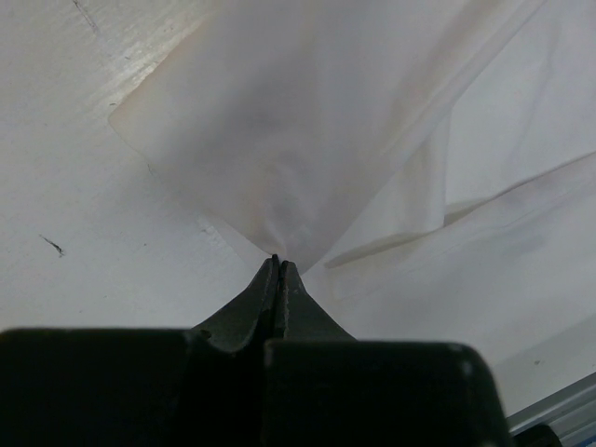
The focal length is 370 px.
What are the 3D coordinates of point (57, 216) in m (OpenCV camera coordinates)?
(-0.113, -0.004, 0.171)

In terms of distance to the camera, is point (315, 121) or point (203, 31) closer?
point (203, 31)

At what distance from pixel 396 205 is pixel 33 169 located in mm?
173

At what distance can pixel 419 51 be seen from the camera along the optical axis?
16.1 cm

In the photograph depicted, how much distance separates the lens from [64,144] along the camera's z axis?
158 mm

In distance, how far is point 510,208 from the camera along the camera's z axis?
202mm

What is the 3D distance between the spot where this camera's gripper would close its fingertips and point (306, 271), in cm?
5.7

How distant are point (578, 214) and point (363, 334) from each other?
0.146m

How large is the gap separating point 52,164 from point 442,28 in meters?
0.182

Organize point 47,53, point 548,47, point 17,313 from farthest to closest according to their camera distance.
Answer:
point 17,313 > point 548,47 > point 47,53

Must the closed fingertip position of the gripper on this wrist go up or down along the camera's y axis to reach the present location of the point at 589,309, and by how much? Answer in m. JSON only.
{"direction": "down", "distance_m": 0.040}

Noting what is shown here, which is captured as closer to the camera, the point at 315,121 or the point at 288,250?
the point at 315,121

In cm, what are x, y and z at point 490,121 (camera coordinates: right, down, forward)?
(9.6, -5.2, 17.9)

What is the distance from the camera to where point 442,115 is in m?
0.175

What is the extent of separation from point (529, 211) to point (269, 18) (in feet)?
0.565

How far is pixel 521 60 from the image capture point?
16.8cm

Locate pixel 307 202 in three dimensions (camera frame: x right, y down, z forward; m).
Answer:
(0.006, -0.012, 0.186)

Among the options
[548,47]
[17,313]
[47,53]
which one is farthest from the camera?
[17,313]

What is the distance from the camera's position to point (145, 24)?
0.468ft

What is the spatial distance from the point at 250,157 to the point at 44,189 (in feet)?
0.311

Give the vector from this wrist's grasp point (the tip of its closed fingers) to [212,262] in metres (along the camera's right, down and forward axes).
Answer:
(-0.038, 0.001, 0.043)

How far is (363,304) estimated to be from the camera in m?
0.219

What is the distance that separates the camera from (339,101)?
0.167 m

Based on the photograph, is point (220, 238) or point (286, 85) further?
point (220, 238)

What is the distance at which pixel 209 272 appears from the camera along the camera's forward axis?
195mm

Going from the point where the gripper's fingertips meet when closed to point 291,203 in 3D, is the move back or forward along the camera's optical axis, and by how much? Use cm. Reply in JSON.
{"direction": "forward", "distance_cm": 3.5}

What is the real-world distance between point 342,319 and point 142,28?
0.592 feet
